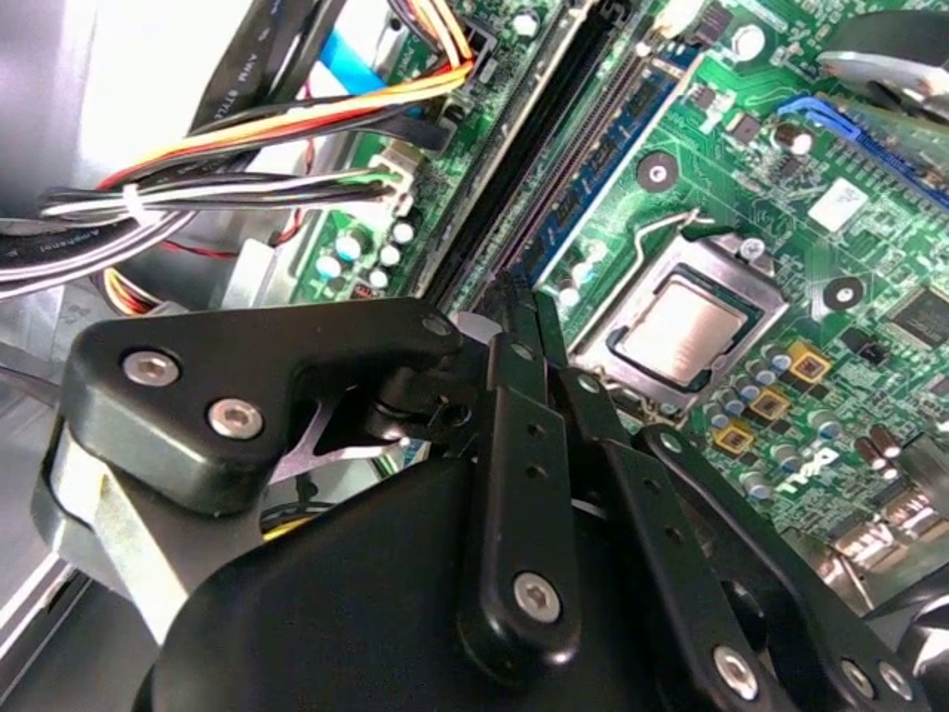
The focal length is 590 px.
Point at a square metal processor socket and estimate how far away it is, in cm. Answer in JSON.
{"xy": [687, 327], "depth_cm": 19.2}
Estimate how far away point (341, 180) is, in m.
0.144
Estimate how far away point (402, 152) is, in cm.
15.9
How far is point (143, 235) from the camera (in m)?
0.142
